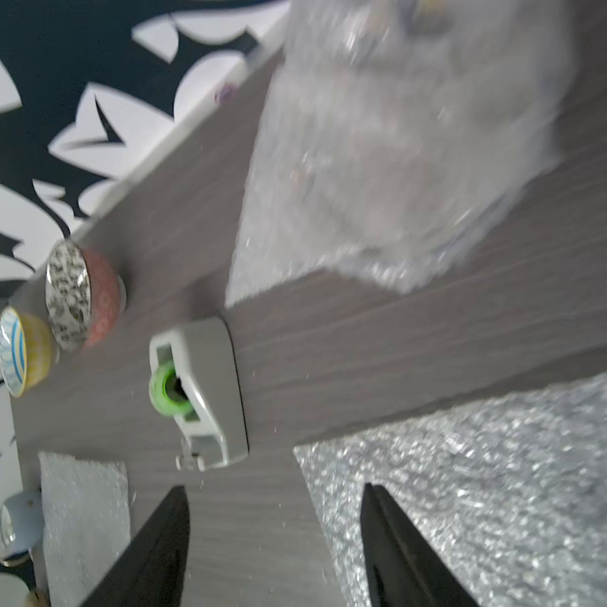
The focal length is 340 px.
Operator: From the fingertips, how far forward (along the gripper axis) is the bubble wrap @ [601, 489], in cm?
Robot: 4.4 cm
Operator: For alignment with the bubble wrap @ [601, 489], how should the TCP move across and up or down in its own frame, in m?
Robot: Right: 0.145 m and down: 0.054 m
